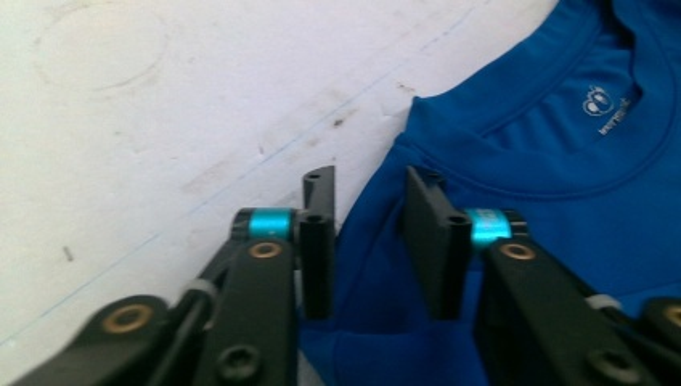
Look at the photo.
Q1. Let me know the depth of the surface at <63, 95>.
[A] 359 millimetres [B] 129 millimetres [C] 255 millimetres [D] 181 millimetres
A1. [B]

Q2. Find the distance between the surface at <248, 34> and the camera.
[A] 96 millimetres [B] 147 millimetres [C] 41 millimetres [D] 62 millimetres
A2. [B]

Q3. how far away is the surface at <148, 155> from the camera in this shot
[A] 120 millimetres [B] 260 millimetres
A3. [A]

